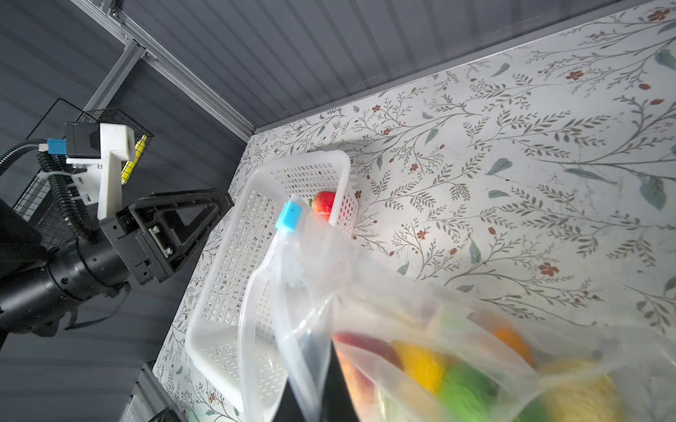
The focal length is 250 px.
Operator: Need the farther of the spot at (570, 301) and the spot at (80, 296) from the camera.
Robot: The spot at (570, 301) is further.
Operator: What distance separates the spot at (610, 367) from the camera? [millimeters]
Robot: Roughly 228mm from the viewpoint.
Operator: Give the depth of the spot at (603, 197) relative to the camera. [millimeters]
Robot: I'd estimate 288mm.
